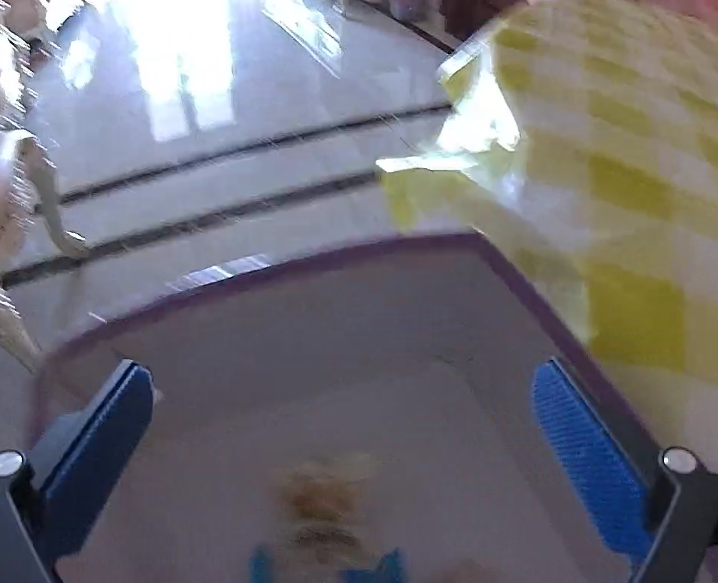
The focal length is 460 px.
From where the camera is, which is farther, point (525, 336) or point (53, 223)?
point (53, 223)

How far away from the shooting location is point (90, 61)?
225.6cm

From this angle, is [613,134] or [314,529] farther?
[613,134]

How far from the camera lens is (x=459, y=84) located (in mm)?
470

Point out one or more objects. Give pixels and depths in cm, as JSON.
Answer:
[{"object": "grey tray", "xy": [211, 342], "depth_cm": 23.8}]

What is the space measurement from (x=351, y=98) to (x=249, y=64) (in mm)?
657

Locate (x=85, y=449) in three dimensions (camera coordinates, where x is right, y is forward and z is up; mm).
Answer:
(-52, 75, -32)

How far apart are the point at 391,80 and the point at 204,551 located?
2.183 metres

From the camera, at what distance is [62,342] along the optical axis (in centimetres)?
18.9

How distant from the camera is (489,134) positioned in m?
0.326

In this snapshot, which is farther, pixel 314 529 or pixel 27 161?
pixel 27 161

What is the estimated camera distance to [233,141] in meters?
1.682

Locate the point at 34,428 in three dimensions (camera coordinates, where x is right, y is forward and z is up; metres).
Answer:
(-0.145, 0.166, -0.067)

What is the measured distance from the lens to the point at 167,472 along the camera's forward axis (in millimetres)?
266

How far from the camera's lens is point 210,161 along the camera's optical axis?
5.245 feet

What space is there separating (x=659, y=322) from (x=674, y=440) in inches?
2.47

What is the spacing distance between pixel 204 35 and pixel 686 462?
120.23 inches

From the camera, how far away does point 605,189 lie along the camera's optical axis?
0.264 metres
